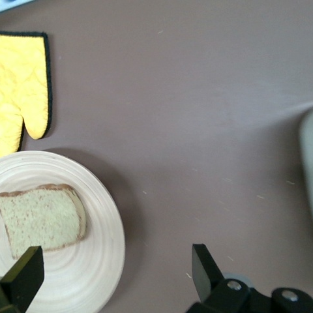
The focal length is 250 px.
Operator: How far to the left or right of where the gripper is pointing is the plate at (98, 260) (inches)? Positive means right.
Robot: -1.9
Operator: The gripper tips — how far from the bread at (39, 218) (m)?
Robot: 0.293
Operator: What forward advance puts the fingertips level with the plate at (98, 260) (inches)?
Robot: 9.4
